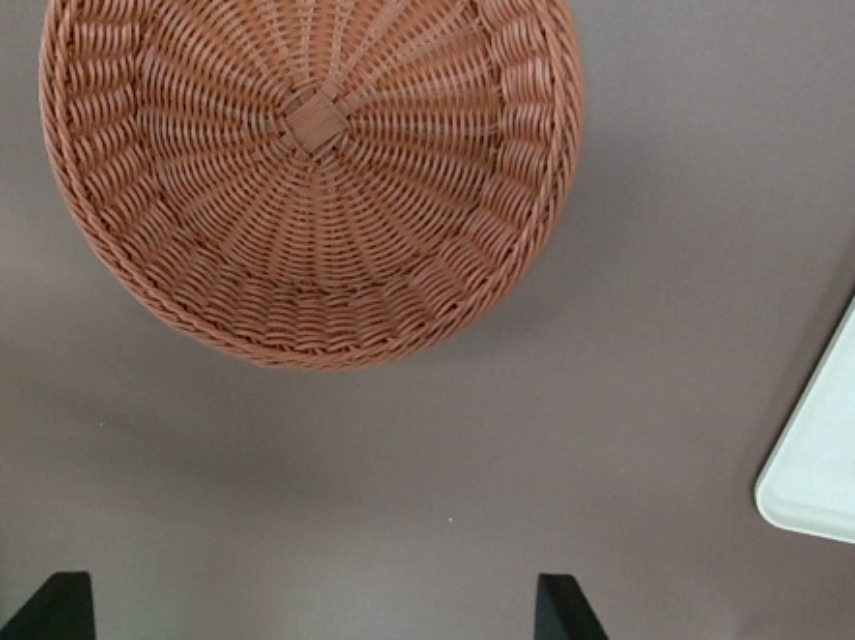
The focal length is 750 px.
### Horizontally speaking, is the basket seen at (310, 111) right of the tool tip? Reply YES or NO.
NO.

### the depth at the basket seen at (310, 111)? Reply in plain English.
Measured from the camera, the basket seen at (310, 111) is 44.3 cm away.

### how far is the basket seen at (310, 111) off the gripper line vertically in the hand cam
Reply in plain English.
To line the gripper up with the basket seen at (310, 111) in its own frame, it must move 14.2 cm up.

